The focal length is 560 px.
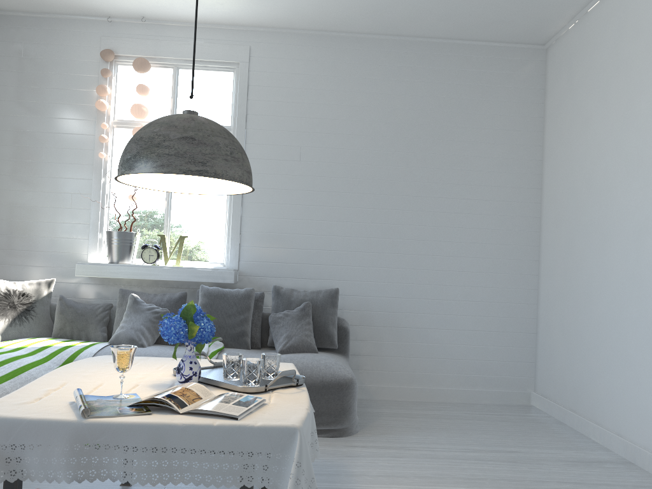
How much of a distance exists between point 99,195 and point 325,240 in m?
2.28

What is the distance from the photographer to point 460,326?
18.8ft

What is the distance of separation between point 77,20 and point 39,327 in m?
3.06

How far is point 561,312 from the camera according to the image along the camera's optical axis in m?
5.21

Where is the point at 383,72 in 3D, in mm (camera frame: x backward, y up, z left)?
(-5766, 1857, -589)

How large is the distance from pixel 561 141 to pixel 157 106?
13.1ft

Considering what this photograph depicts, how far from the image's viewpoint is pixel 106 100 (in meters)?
5.63

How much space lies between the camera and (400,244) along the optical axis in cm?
572

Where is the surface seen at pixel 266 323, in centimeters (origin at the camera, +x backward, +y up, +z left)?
(-523, -63, 55)

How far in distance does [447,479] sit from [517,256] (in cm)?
294

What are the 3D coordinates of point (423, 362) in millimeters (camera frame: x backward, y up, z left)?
(-5693, -1088, -986)

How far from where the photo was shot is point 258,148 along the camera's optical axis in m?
5.69

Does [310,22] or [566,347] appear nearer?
[566,347]

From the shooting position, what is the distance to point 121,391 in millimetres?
2290

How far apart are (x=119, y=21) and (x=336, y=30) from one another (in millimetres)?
2179

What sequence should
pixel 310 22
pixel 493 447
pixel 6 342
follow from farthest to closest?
pixel 310 22 > pixel 6 342 > pixel 493 447

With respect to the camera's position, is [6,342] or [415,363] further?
[415,363]

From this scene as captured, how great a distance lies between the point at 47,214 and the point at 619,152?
5.18m

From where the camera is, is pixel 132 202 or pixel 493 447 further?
pixel 132 202

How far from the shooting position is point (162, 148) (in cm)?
223

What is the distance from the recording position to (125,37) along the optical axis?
567 centimetres

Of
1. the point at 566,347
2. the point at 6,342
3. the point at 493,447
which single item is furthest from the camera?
the point at 566,347

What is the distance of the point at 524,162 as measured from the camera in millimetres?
5799
